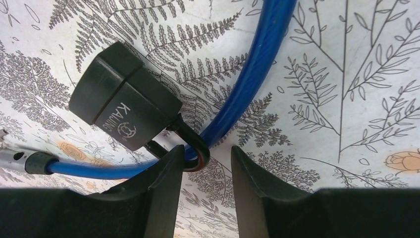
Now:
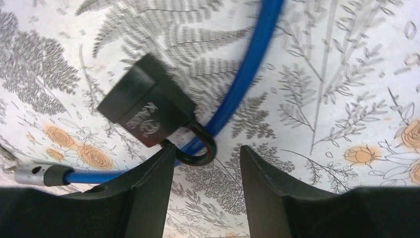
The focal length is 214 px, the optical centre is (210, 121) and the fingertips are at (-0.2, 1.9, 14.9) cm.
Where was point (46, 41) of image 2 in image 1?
[32, 61]
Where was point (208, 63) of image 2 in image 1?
[195, 65]
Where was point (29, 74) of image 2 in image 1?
[29, 94]
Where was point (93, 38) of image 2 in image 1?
[73, 51]
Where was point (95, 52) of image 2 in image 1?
[79, 66]
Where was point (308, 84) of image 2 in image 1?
[324, 78]
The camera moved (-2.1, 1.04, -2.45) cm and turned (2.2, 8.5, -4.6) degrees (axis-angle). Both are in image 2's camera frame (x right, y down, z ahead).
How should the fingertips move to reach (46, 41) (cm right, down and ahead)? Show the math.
In image 1: (32, 61)
Lens distortion: small
Corrected for the turn = (32, 61) rotated by (-2.2, -8.5, 4.6) degrees = (-21, 44)
Disparity in x = -21 - 46 = -67 px
Pixels from centre = -21 - 210 = -231 px
Depth = (focal length * move right - pixels from centre * move ahead) / disparity = (214 * (-2.1) - (-231) * (-2.45)) / (-67) = (-449.4 - 565.95) / (-67) = -1015.35 / (-67) = 15.2 cm
Right of the camera: about -11.9 cm
Down from the camera: about -5.8 cm
From the fingertips = (right, down, depth) - fingertips = (-11.9, -5.8, 15.2) - (-0.2, 1.9, 14.9) = (-11.7, -7.7, 0.3) cm
Between the fingers? no
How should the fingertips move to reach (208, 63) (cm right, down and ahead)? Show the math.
In image 1: (195, 65)
Lens distortion: small
Corrected for the turn = (195, 65) rotated by (-2.2, -8.5, 4.6) degrees = (167, 70)
Disparity in x = 167 - 208 = -41 px
Pixels from centre = 167 - 210 = -43 px
Depth = (focal length * move right - pixels from centre * move ahead) / disparity = (214 * (-2.1) - (-43) * (-2.45)) / (-41) = (-449.4 - 105.35) / (-41) = -554.75 / (-41) = 13.5 cm
Right of the camera = (x - centre x) * depth / focal length = (208 - 210) * 13.5 / 214 = -0.1 cm
Down from the camera = (y - centre y) * depth / focal length = (63 - 121) * 13.5 / 214 = -3.7 cm
From the fingertips = (right, down, depth) - fingertips = (-0.1, -3.7, 13.5) - (-0.2, 1.9, 14.9) = (0.1, -5.6, -1.4) cm
Between the fingers? no
